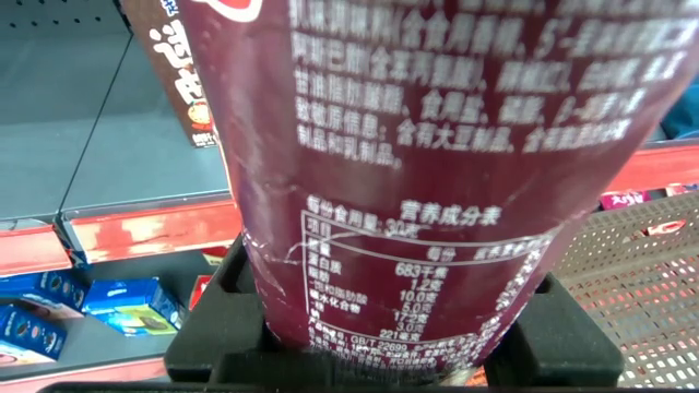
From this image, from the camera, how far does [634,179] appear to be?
32.9 centimetres

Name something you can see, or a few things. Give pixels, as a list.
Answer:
- mesh basket [644, 273]
